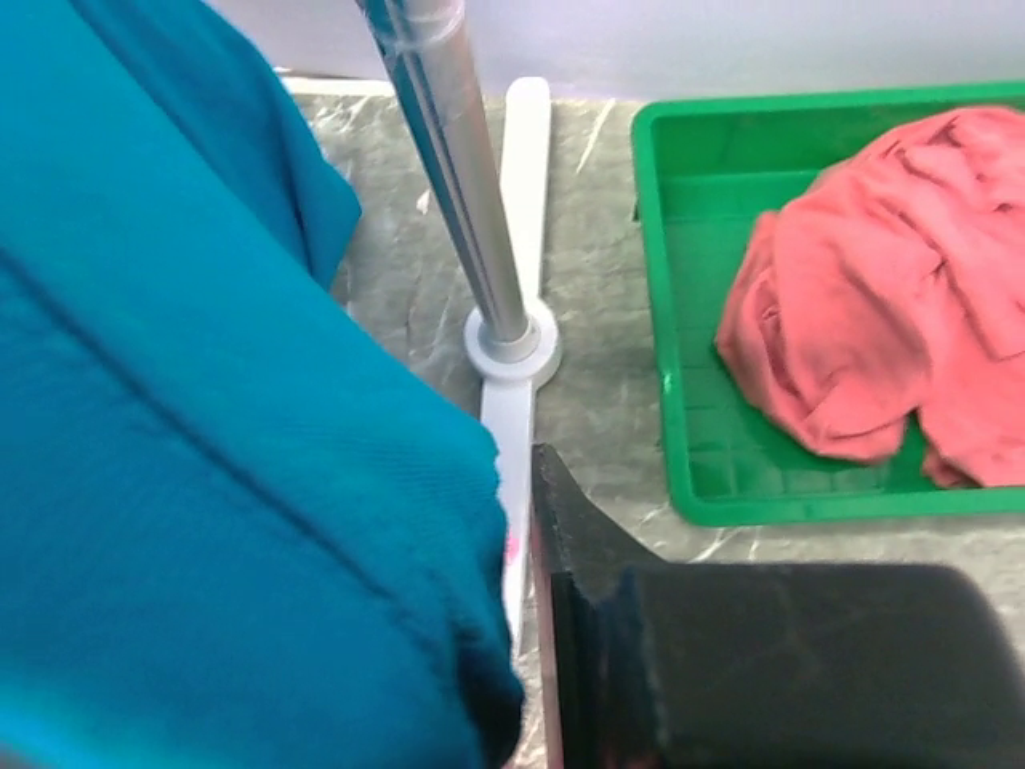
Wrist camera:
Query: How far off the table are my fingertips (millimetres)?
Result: 226
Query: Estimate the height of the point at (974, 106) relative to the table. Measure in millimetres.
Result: 54
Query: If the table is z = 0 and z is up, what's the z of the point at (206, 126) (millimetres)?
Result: 166
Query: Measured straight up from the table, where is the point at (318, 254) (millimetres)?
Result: 67
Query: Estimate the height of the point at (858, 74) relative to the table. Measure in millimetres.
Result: 24
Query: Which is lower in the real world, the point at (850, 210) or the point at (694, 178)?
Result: point at (694, 178)
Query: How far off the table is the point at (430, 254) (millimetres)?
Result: 0
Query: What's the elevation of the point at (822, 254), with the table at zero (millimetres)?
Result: 39
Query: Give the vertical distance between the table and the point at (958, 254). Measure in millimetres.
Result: 42
